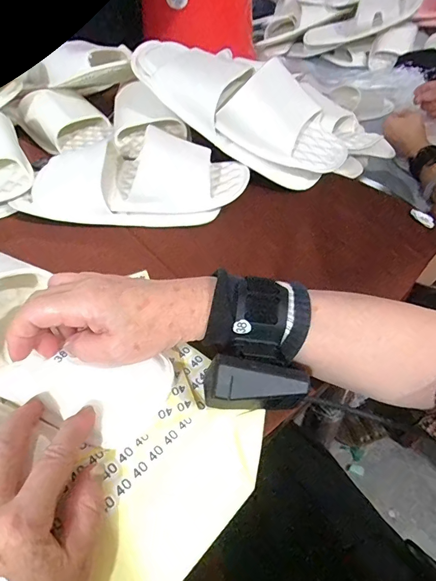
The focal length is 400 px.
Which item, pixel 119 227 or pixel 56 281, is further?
pixel 119 227

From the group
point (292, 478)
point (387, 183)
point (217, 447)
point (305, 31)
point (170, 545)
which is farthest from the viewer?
point (305, 31)

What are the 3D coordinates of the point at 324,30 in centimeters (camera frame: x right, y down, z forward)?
(28.4, -69.2, 106.2)

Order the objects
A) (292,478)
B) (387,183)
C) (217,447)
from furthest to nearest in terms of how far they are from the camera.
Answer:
(387,183) > (292,478) > (217,447)

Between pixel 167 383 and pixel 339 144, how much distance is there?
384 millimetres

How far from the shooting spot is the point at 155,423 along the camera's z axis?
27.6 cm

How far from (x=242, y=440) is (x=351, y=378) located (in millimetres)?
92

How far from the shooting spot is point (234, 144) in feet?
1.547

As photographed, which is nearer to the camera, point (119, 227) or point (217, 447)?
point (217, 447)

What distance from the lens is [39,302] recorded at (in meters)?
0.269

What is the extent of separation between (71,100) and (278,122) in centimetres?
30.1

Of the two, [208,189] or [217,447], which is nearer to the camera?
[217,447]

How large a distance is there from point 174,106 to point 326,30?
0.829 meters

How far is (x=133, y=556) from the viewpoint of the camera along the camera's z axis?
23.9 cm

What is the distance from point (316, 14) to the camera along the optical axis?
108.1 cm

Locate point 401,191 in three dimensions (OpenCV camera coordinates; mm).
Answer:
(303, -164, 660)

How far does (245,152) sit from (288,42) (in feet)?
2.757

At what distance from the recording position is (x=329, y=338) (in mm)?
283

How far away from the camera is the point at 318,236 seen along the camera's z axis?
0.419 meters

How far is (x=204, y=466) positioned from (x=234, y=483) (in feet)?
0.073

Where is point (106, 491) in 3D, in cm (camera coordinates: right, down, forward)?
(-7.0, 12.6, 25.1)

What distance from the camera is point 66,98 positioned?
559 mm

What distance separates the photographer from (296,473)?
460mm
